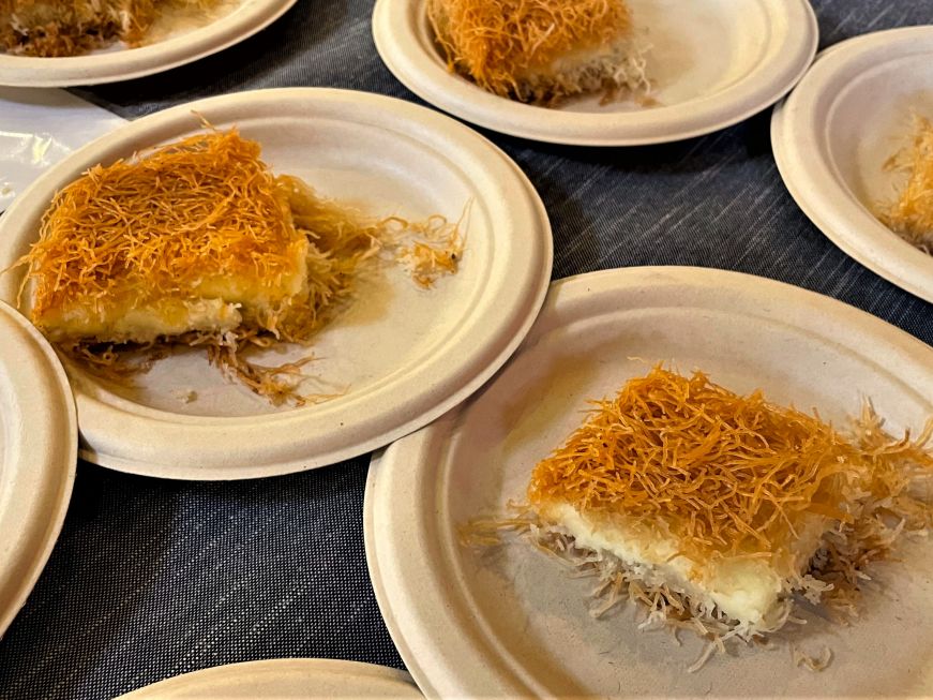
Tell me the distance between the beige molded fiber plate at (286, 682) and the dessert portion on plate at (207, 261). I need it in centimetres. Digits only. 13
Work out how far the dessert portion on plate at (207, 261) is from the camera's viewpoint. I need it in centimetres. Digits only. 31
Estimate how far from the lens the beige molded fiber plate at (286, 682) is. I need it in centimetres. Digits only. 25
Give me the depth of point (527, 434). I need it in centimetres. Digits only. 31
